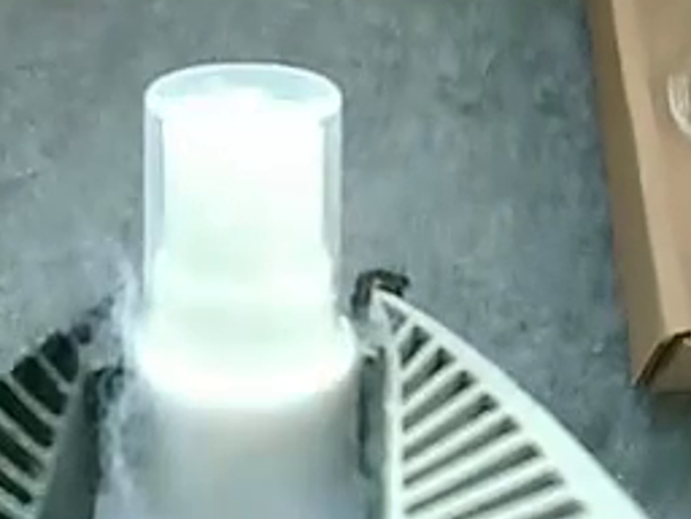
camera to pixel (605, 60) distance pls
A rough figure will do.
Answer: 30 cm
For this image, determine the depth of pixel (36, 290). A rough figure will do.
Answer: 31 cm
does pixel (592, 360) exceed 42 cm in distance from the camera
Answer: No
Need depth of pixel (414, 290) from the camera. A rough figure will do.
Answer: 31 cm
